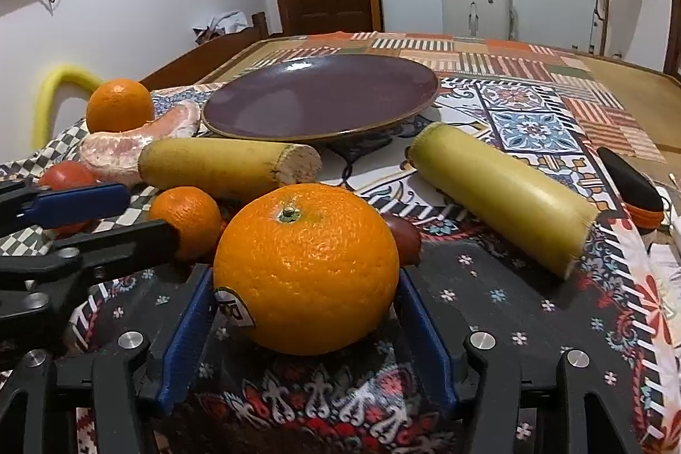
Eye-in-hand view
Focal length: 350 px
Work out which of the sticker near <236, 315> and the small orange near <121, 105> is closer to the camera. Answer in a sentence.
The sticker is closer.

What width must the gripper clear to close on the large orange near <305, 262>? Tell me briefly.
Looks like 5.6 cm.

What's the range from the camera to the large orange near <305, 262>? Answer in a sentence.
I'd say 9.1 cm.

